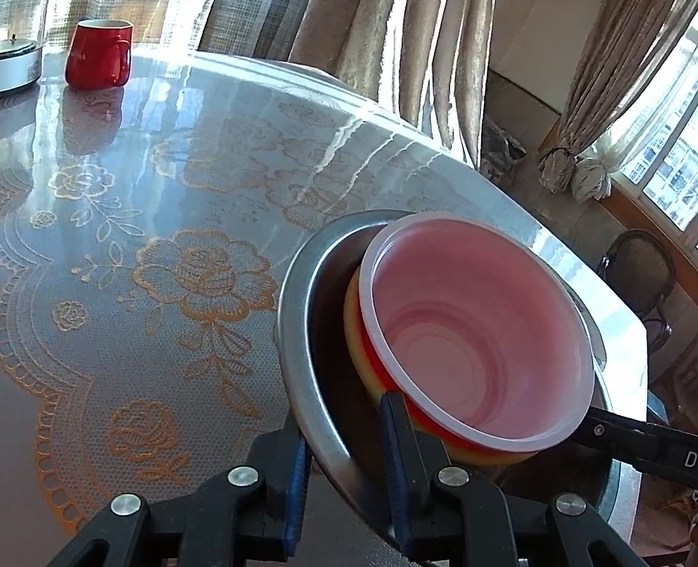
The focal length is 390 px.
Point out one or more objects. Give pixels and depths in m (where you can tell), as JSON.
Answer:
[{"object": "round glass-topped table", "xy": [96, 250]}, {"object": "steel bowl", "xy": [301, 326], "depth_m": 0.120}, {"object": "red mug", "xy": [100, 55], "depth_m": 0.335}, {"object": "chair", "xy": [642, 269], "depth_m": 1.728}]

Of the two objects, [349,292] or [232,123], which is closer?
[349,292]

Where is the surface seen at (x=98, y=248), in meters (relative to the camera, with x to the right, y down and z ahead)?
(-0.160, -0.024, 0.210)

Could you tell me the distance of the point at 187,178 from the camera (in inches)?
12.01

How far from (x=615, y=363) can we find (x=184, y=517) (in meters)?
0.507

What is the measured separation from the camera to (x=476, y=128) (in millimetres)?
1530

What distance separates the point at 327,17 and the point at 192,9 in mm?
381

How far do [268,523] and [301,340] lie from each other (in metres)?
0.060

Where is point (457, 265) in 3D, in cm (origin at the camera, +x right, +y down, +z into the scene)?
(5.3, -0.9, 18.4)

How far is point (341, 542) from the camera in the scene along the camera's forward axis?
0.146m

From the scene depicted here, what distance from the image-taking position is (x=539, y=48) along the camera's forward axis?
6.187 ft

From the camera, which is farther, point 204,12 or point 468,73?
point 468,73

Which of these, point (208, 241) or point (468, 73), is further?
point (468, 73)

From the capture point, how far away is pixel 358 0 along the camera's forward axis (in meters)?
0.907

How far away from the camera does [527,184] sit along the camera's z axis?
215.7 cm

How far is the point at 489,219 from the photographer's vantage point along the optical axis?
53.7 centimetres

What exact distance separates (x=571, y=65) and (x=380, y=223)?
2.444 m

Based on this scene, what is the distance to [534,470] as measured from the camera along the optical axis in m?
0.155
